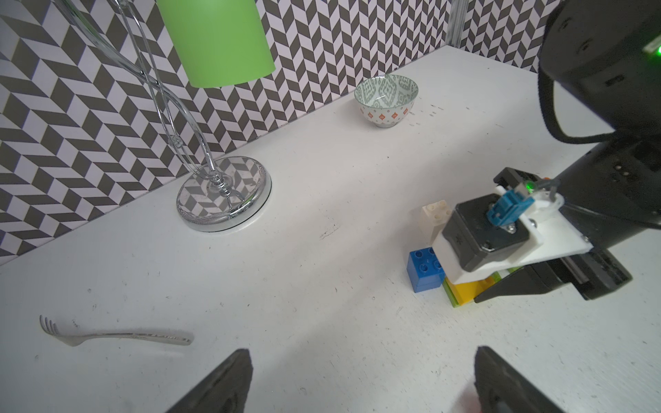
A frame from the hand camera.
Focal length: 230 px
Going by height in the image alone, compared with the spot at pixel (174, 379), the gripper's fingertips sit higher.
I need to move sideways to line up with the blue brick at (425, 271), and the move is 8.0 cm right.
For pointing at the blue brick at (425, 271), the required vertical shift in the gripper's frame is down.
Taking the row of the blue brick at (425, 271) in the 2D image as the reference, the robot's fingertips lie below it.
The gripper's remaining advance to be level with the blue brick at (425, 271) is 12.9 cm.
